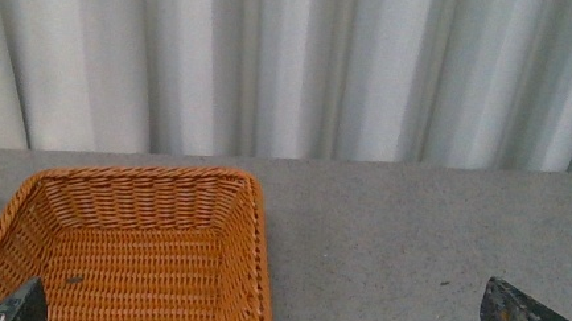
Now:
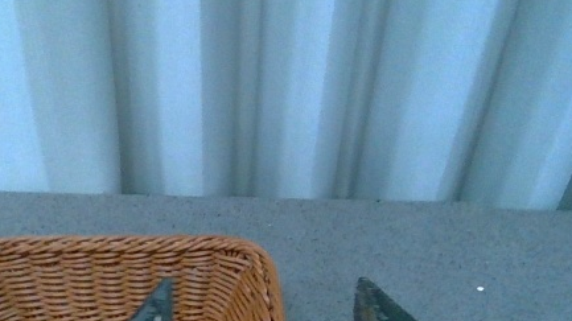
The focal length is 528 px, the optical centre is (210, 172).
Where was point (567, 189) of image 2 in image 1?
[499, 153]
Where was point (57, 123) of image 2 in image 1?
[104, 95]
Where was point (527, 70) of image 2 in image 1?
[462, 58]
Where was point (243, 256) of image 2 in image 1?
[239, 181]
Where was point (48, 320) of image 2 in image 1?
[100, 226]
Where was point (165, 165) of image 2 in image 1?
[184, 130]
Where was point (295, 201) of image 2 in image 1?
[284, 160]
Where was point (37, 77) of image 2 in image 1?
[91, 59]
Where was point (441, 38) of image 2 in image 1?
[392, 33]
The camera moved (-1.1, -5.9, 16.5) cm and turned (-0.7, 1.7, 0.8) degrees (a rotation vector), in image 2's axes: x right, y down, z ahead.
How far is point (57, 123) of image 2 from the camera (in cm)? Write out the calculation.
Same point in image 1: (104, 95)
Lens distortion: small
With the camera's turn undone = (104, 95) rotated by (0.7, -1.7, -0.8) degrees = (86, 89)
Disparity in y = 89 − 123 = -34 px
Pixels from centre = 89 − 172 = -83 px
Depth = (focal length × move down − pixels from centre × move ahead) / disparity = (528 × (-5.9) − (-83) × 16.5) / (-34) = (-3115.2 − (-1369.5)) / (-34) = -1745.7 / (-34) = 51.3 cm
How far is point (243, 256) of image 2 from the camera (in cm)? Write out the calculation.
Same point in image 1: (239, 181)
Lens distortion: small
With the camera's turn undone = (239, 181) rotated by (0.7, -1.7, -0.8) degrees = (223, 174)
Disparity in y = 174 − 256 = -82 px
Pixels from centre = 174 − 172 = 2 px
Depth = (focal length × move down − pixels from centre × move ahead) / disparity = (528 × (-5.9) − 2 × 16.5) / (-82) = (-3115.2 − 33) / (-82) = -3148.2 / (-82) = 38.4 cm
